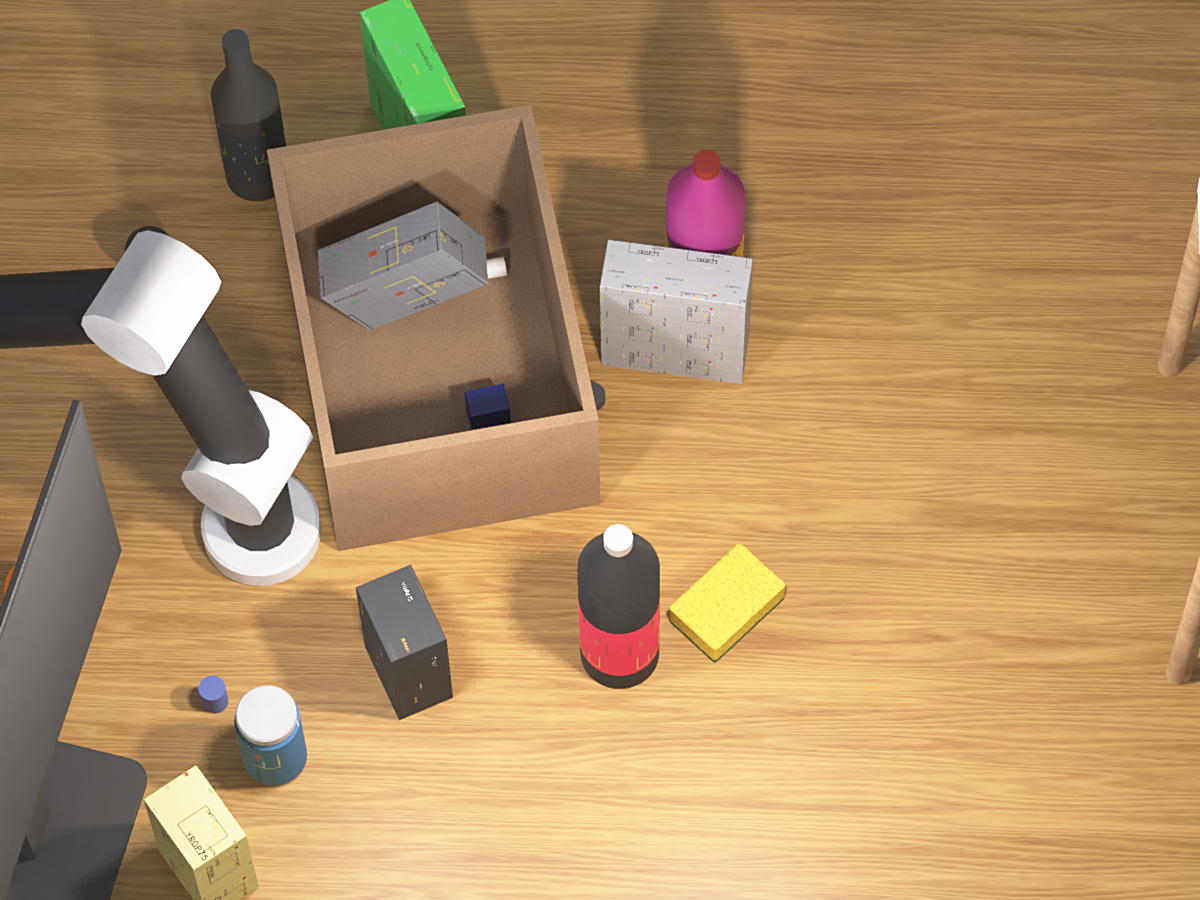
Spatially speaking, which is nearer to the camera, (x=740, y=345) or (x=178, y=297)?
(x=178, y=297)

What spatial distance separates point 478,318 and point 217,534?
1.333 feet

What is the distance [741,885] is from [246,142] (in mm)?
1021

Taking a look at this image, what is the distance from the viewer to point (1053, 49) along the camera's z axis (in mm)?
4995

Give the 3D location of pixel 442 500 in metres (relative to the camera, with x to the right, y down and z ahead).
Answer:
(-0.174, 0.056, 4.656)

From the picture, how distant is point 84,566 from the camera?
4.434 meters

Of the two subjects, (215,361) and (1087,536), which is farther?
(1087,536)

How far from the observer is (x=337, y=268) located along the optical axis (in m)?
4.765

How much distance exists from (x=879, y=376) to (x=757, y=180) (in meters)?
0.290

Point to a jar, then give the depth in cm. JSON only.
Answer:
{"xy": [270, 735], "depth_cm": 448.9}

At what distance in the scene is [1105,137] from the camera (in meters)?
4.943

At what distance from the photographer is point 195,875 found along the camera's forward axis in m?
4.411

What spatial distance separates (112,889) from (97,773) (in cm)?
13.4

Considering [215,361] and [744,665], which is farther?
[744,665]

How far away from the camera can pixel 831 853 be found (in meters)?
4.565

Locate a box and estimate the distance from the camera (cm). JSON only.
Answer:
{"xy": [402, 266], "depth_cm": 471.6}

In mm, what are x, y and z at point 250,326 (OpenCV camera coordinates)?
(-403, -142, 4847)

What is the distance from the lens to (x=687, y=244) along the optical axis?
466.9 cm

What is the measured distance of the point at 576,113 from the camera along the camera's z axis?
496.4cm
